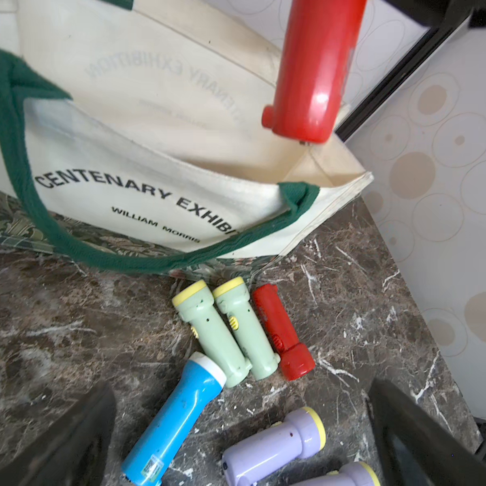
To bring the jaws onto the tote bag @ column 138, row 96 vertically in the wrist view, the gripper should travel 3.4 inches up.
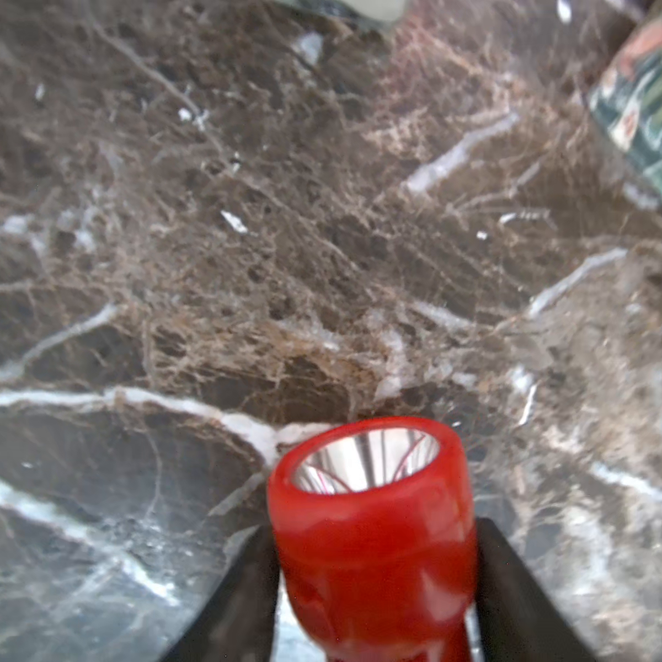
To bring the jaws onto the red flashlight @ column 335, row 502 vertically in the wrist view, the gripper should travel 1.2 inches up.
